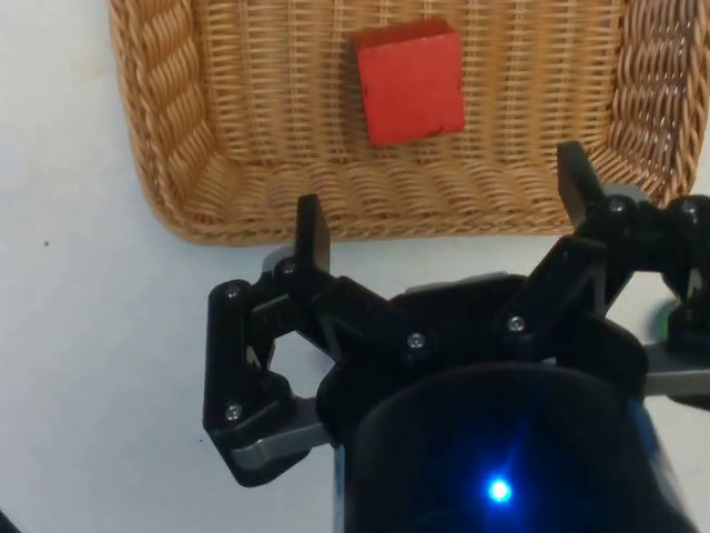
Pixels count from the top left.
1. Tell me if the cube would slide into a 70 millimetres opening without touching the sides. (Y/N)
Y
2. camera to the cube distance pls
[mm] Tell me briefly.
Close to 337 millimetres.
